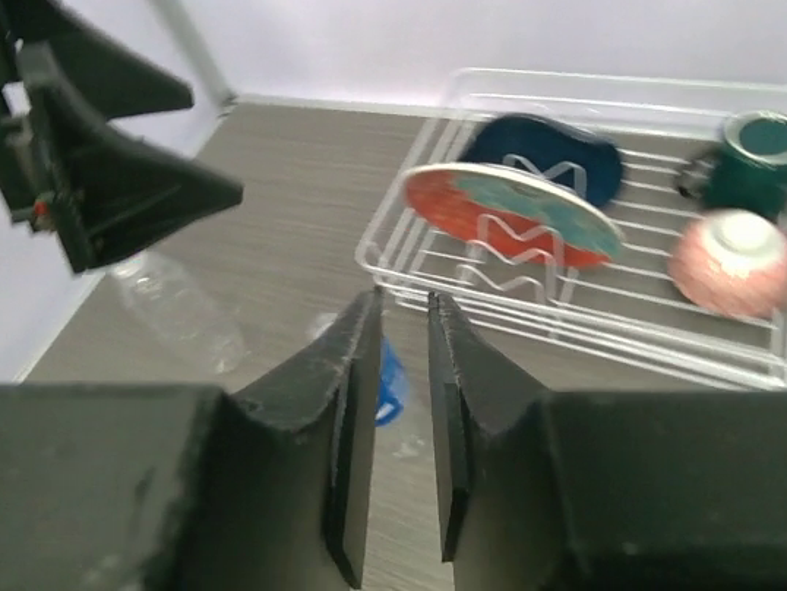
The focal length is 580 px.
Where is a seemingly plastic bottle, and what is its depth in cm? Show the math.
Location: (157, 290)
Opposite edges: (156, 335), (201, 290)
Apparent size = √((201 - 156)² + (335 - 290)²) = 64 px
Physical size ≈ 6.4 cm
Distance = focal length · physical size / apparent size = 580 · 6.4 / 64 = 58.0 cm
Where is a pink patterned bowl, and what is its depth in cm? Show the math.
Location: (733, 261)
Opposite edges: (713, 310), (760, 216)
Apparent size = √((760 - 713)² + (310 - 216)²) = 105 px
Physical size ≈ 9.7 cm
Distance = focal length · physical size / apparent size = 580 · 9.7 / 105 = 53.6 cm
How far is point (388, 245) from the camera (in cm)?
70.6
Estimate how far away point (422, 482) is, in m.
0.534
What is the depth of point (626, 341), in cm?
55.9
